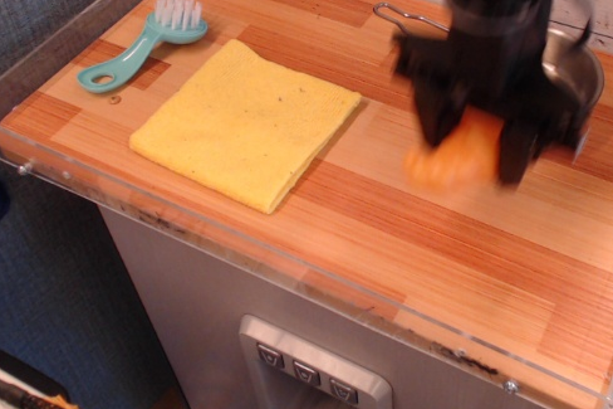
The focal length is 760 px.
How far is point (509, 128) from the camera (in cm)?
36.2
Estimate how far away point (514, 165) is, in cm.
37.3
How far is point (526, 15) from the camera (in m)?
0.32
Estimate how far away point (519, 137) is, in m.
0.36
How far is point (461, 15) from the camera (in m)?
0.32
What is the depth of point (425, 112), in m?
0.39
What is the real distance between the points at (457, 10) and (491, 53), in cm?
2.6
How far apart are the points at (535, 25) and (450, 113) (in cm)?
7.6
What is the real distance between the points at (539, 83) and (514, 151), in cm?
3.5
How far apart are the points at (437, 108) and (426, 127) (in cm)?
1.6
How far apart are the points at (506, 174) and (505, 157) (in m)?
0.01
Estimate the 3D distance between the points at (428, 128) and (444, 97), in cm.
2.1
